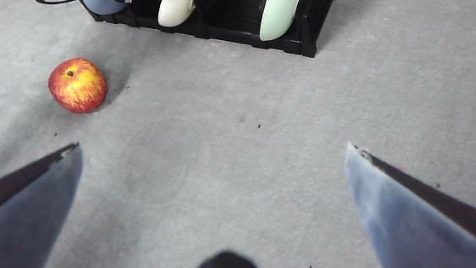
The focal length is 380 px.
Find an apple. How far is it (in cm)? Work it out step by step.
Location: (77, 84)
Edges: (59, 65), (96, 107)
Size in the image = sqrt((96 - 59)^2 + (107 - 65)^2) = 56 px
Real size: about 7.8 cm
Depth = focal length * real size / size in the image = 380 * 7.8 / 56 = 52.9 cm
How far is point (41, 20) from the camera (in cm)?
72.5
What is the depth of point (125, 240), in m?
0.43
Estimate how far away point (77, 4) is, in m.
0.72
